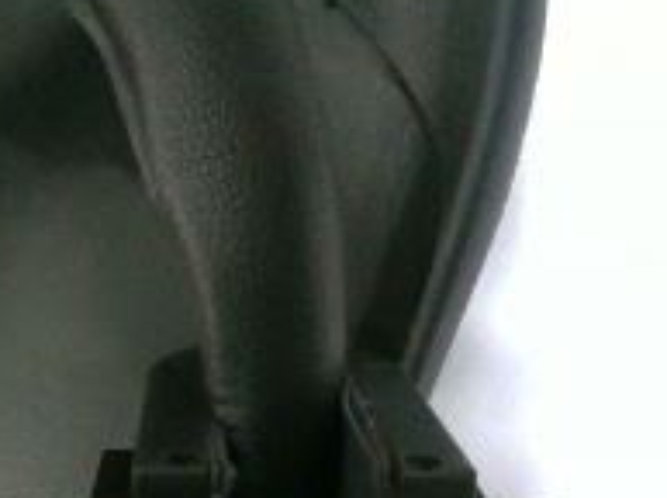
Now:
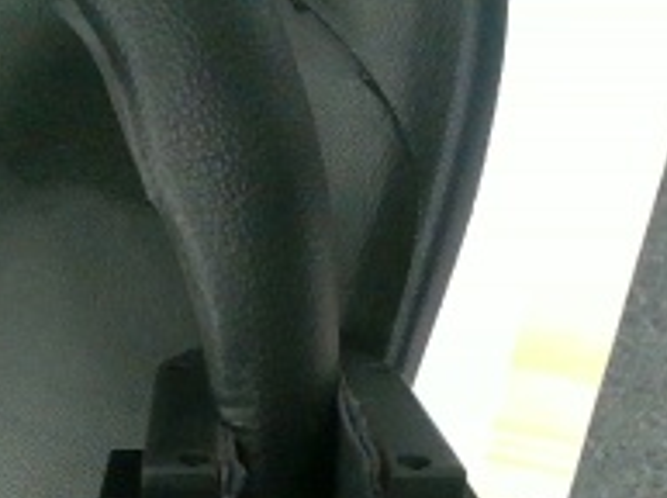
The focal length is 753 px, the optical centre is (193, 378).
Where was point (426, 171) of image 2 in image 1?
moved
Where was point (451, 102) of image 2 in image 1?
moved
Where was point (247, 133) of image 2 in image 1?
moved
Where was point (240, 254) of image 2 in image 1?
moved
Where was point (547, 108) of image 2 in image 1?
out of view
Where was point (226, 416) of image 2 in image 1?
on the gripper
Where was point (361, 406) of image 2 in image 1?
on the gripper
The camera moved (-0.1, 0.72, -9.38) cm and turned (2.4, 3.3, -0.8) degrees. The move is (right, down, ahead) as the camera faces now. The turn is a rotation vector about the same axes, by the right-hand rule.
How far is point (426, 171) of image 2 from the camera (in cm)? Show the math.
In image 1: it moved, so can't triangulate
Depth ≈ 9.8 cm
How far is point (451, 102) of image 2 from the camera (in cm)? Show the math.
In image 1: it moved, so can't triangulate
Depth ≈ 9.6 cm
